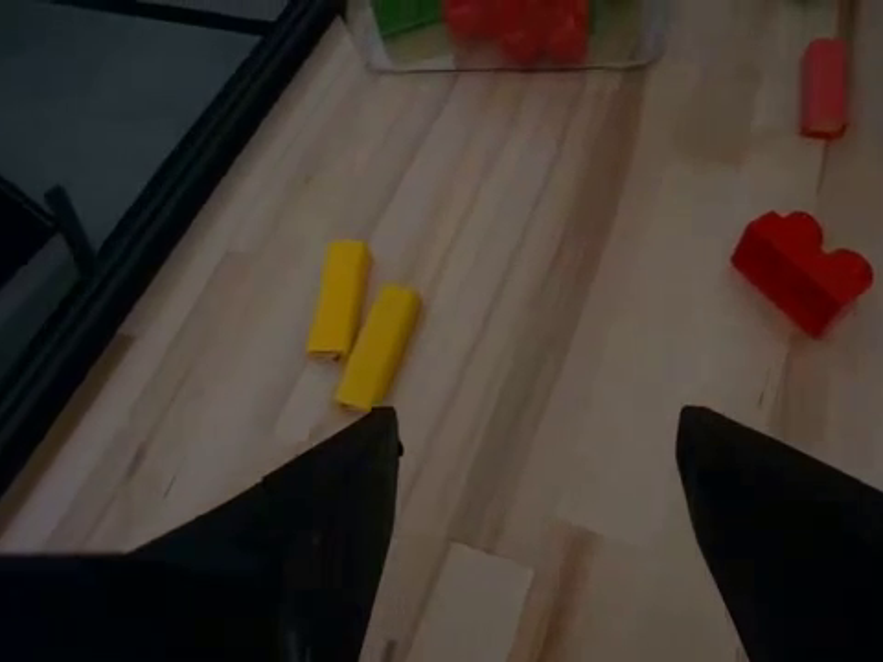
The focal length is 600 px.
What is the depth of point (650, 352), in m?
0.32
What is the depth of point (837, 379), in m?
0.30
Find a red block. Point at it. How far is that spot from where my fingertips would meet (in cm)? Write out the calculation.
Where the fingertips would meet: at (548, 440), depth ≈ 11.0 cm
Red block: at (814, 282), depth ≈ 29.6 cm
Forward = object depth − fingertip depth = 29.6 − 11.0 = 18.6 cm
Right of the fingertips ≈ 15.0 cm
Down from the fingertips ≈ -4.6 cm
Total distance = √(forward² + right² + down²) = √(18.6² + 15.0² + (-4.6)²) = 24.3 cm
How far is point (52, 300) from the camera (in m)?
1.47
